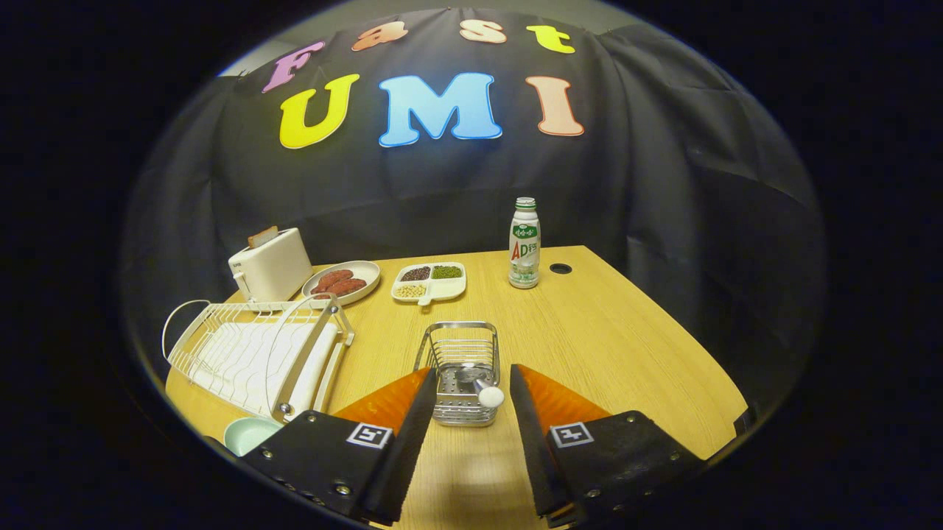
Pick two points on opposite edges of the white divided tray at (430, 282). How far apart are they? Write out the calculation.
Physical size ≈ 16.9 cm
Opposite edges: (391, 288), (466, 280)
Size in the image = √((466 − 391)² + (288 − 280)²) = 75 px
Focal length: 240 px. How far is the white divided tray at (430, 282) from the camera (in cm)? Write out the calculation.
Distance = focal length × physical size ÷ size in the image = 240 × 16.9 ÷ 75 = 54.1 cm
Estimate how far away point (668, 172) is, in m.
0.527
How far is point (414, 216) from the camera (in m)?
0.653
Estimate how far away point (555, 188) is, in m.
0.678
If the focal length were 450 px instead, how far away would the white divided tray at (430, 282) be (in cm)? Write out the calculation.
Distance = focal length × physical size ÷ size in the image = 450 × 16.9 ÷ 75 = 101.4 cm
